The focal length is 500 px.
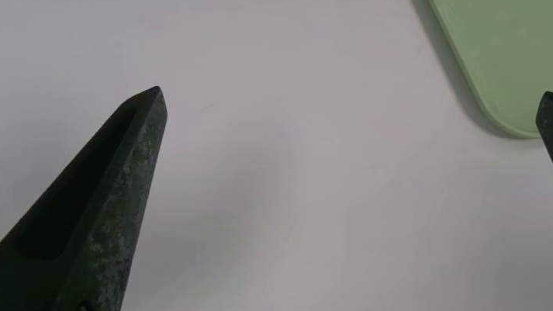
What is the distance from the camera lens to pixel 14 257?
78mm

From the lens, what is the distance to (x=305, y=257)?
0.28 meters

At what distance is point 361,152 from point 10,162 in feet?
0.70

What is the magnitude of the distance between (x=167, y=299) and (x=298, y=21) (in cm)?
18.0

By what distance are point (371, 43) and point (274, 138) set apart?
82mm

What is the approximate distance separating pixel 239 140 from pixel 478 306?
6.39 inches

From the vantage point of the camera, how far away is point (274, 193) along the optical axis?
29.2 centimetres

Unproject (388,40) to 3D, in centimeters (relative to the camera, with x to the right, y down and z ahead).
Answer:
(6.8, -6.9, 29.5)

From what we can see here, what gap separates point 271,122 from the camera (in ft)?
0.98

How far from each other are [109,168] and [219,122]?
208 millimetres

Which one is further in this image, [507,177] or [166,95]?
[166,95]

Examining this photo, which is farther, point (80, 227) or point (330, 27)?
point (330, 27)

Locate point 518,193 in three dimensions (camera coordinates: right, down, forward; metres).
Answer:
(0.136, 0.021, 0.272)

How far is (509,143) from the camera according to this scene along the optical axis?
27.7 cm

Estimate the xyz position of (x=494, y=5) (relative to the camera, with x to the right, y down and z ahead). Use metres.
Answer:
(0.131, -0.090, 0.287)

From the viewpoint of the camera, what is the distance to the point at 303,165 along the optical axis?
0.957ft

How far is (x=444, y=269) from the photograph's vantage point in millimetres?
273

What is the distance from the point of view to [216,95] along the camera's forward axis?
0.30 metres

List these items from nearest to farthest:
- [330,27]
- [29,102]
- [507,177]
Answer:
[507,177] < [330,27] < [29,102]

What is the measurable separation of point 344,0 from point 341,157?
9.8 cm

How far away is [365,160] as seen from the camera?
0.29m

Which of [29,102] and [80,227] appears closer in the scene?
[80,227]

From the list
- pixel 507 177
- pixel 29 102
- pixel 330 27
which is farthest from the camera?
pixel 29 102
